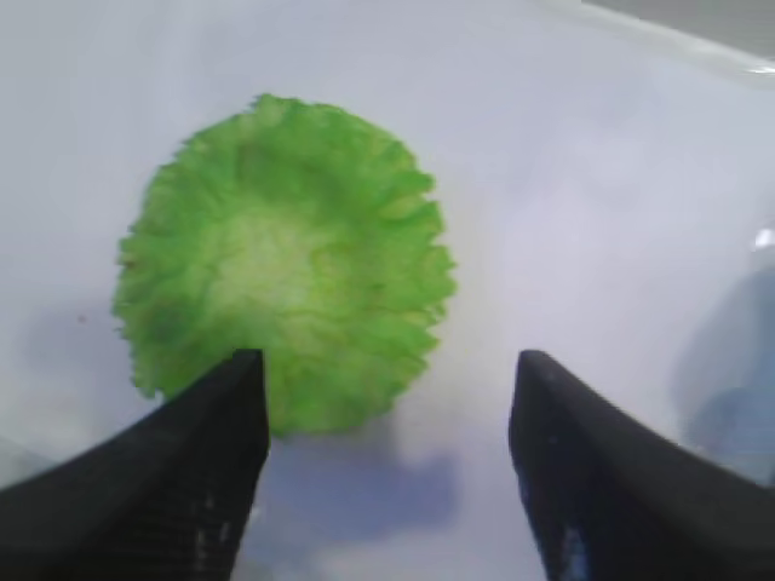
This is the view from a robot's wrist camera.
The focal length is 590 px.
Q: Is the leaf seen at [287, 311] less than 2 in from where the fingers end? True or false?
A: false
